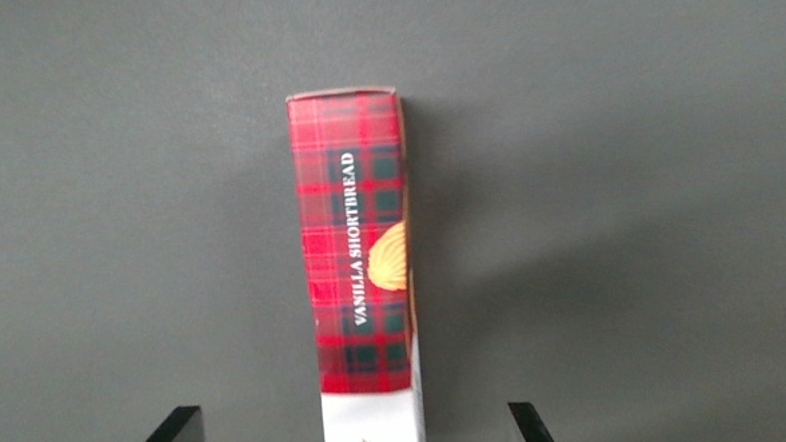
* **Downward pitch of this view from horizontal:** 79 deg
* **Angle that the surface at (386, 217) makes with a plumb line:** 83 deg
